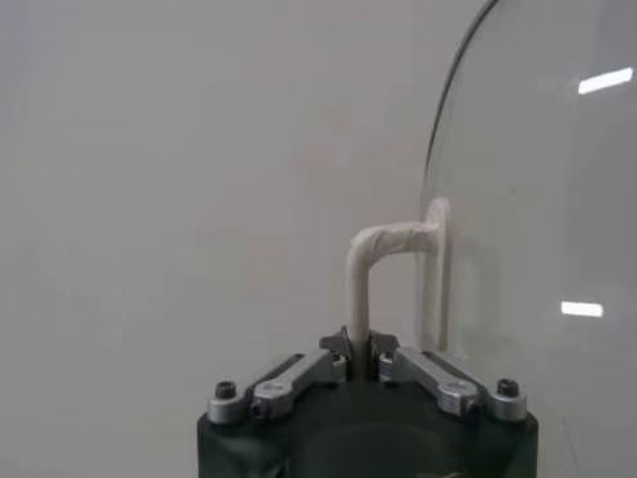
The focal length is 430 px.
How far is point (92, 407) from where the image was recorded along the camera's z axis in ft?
1.93

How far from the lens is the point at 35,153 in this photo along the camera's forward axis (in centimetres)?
62.5

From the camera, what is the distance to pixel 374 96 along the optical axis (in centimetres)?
55.2

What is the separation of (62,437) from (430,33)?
0.73 metres

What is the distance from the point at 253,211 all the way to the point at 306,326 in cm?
16.5

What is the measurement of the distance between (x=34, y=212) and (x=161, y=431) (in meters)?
0.36

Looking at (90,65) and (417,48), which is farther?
(90,65)

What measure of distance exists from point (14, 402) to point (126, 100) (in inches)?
17.84

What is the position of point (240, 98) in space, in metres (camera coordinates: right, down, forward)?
(-0.106, -0.192, 0.585)

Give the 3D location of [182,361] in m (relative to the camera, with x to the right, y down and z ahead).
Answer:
(-0.180, 0.162, 0.568)

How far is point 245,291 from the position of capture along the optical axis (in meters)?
0.56

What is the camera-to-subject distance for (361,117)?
0.55 meters

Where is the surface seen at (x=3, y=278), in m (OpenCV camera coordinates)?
(-0.455, 0.057, 0.624)

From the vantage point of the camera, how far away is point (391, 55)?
554 mm

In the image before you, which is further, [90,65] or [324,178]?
[90,65]

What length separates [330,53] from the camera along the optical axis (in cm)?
56.9

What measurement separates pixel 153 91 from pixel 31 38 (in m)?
0.21

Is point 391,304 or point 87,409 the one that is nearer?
point 391,304

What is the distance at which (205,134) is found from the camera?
58.8 cm

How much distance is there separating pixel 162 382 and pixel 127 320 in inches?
3.82

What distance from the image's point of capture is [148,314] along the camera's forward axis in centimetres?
58.2
